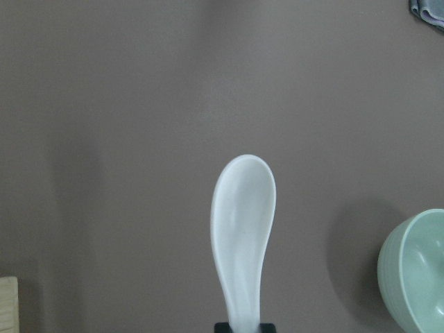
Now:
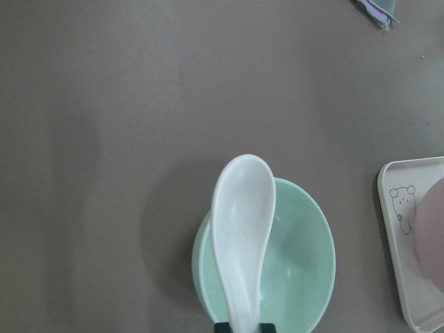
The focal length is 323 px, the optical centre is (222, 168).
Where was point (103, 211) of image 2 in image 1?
[299, 258]
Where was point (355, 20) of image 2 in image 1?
[439, 44]
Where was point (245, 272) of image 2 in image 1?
moved
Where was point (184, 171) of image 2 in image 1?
[345, 213]
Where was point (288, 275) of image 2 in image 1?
out of view
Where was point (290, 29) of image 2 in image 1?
[391, 69]
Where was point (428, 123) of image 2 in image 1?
out of view
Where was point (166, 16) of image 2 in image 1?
[300, 87]
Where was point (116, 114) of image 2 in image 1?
[287, 177]
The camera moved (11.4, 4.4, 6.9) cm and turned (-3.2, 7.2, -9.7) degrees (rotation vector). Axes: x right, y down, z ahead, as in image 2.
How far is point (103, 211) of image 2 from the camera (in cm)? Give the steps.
Match in image 1: (299, 258)
Lens distortion: small
With the camera's turn undone = (299, 258) rotated by (3.2, -7.2, 9.7) degrees = (242, 245)
Shift in x = 242 - 103 = 139 px
Pixels from centre = 242 - 222 = 20 px
Depth = (focal length * move right - pixels from centre * move ahead) / shift = (323 * 11.4 - 20 * 6.9) / 139 = (3682.2 - 138) / 139 = 3544.2 / 139 = 25.5 cm
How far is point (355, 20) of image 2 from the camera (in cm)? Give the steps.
Match in image 1: (439, 44)
Lens distortion: small
With the camera's turn undone = (439, 44) rotated by (3.2, -7.2, 9.7) degrees = (406, 66)
Shift in x = 406 - 355 = 51 px
Pixels from centre = 406 - 222 = 184 px
Depth = (focal length * move right - pixels from centre * move ahead) / shift = (323 * 11.4 - 184 * 6.9) / 51 = (3682.2 - 1269.6) / 51 = 2412.6 / 51 = 47.3 cm
